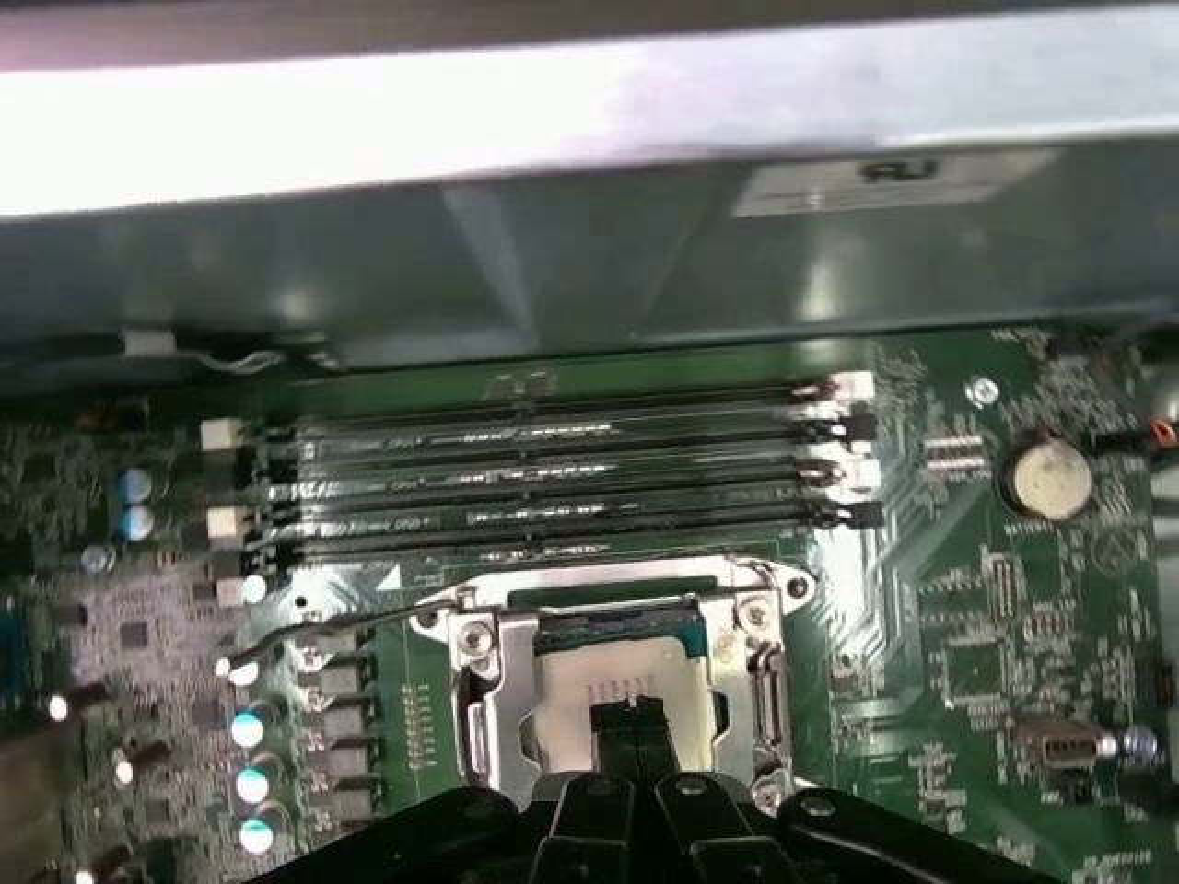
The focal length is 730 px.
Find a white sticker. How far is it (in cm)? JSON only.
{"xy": [934, 179], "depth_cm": 7.7}
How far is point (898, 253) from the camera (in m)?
0.109
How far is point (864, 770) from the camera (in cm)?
18.8
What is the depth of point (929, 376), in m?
0.188
